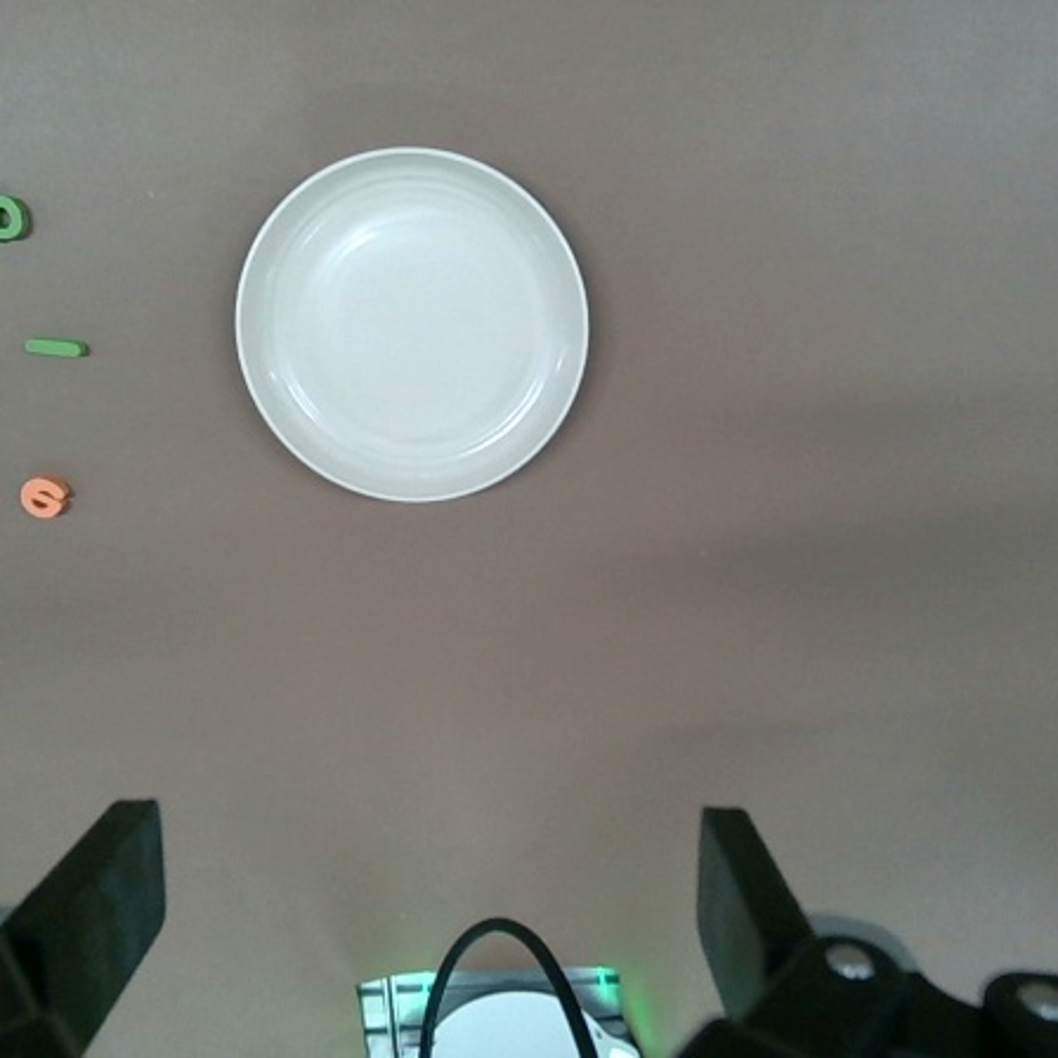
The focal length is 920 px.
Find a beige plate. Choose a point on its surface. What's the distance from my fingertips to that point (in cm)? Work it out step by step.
Where the fingertips would meet: at (439, 827), depth ≈ 16.4 cm
Beige plate: at (414, 327), depth ≈ 53.5 cm
Ahead = object depth - fingertip depth = 53.5 - 16.4 = 37.1 cm
Right of the fingertips ≈ -3.9 cm
Down from the fingertips ≈ -15.8 cm
Distance = √(ahead² + right² + down²) = √(37.1² + (-3.9)² + (-15.8)²) = 40.5 cm
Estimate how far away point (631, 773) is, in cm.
62.8
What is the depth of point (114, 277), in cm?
52.8
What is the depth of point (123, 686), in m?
0.606
